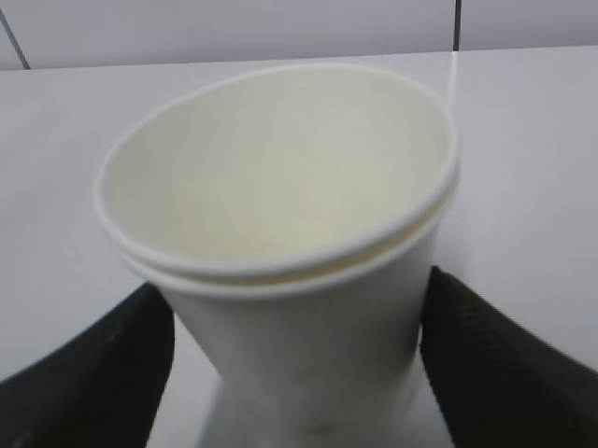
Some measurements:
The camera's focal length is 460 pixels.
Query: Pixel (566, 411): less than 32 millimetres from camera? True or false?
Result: false
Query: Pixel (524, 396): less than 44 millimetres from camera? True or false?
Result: false
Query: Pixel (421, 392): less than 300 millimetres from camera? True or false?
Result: true
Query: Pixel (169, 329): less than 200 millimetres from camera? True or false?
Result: true
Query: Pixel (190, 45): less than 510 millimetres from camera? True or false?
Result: true
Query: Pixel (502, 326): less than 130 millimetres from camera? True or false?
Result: true
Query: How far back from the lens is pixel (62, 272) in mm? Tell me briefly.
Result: 209 millimetres or so.
